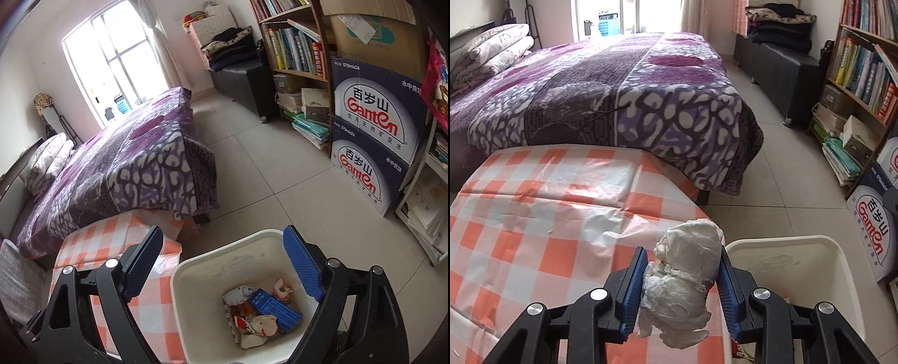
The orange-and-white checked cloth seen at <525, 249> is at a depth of 27 centimetres.
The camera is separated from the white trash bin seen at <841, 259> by 26 centimetres.
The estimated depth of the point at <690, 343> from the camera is 8 centimetres.
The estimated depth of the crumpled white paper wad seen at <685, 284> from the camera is 9 centimetres.
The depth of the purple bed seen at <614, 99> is 45 centimetres.
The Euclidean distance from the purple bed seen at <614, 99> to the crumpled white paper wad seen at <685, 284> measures 45 centimetres.
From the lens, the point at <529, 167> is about 39 centimetres away.
